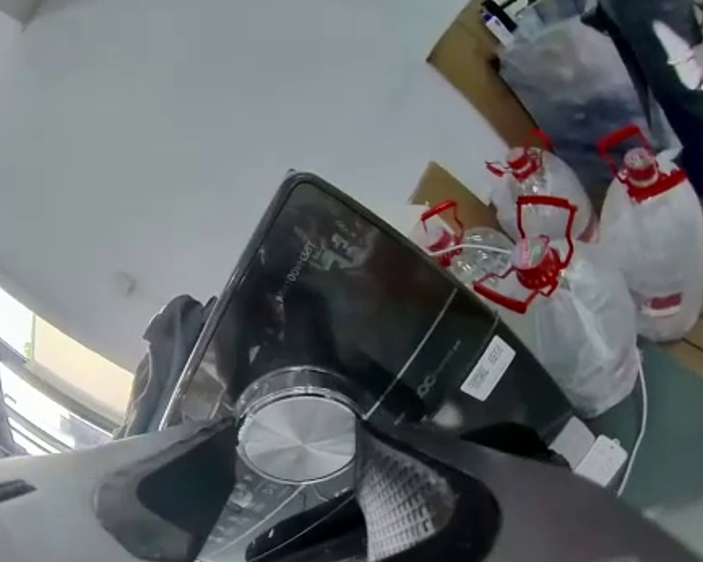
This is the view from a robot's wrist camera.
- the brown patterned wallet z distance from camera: Not in this picture
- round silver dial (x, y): (299, 429)
